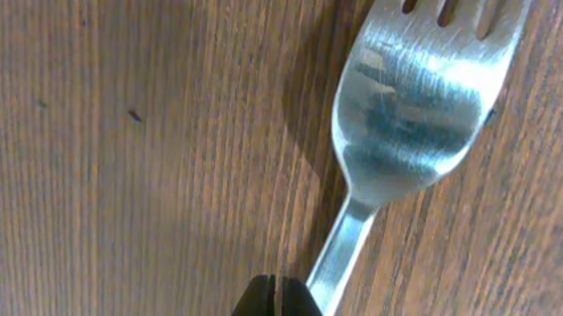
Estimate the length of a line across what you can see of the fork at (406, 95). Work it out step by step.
Real size ≈ 2.9 cm
Opposite edges: (346, 67), (479, 129)
Apparent size = √((479 − 346)² + (129 − 67)²) = 147 px
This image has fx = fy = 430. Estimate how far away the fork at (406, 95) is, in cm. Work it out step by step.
Depth = focal length × real size ÷ apparent size = 430 × 2.9 ÷ 147 = 8.5 cm
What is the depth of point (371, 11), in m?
0.09
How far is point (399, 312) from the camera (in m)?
0.11
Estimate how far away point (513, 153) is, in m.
0.09
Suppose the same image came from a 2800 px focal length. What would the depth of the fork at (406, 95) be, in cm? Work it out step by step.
Depth = focal length × real size ÷ apparent size = 2800 × 2.9 ÷ 147 = 55.2 cm
